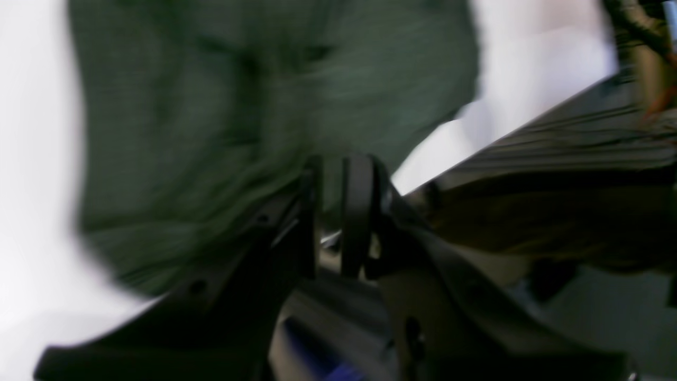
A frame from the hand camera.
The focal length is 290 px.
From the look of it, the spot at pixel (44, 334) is 11.9 cm from the camera.
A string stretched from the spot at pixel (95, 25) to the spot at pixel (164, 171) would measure 6.5 cm.
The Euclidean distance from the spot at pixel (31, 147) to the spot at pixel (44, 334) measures 7.9 cm.
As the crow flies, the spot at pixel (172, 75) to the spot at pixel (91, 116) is 3.8 cm.
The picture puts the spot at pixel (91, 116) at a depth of 12.1 cm.
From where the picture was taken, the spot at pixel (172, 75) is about 13.6 cm away.
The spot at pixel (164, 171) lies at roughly 13.7 cm from the camera.
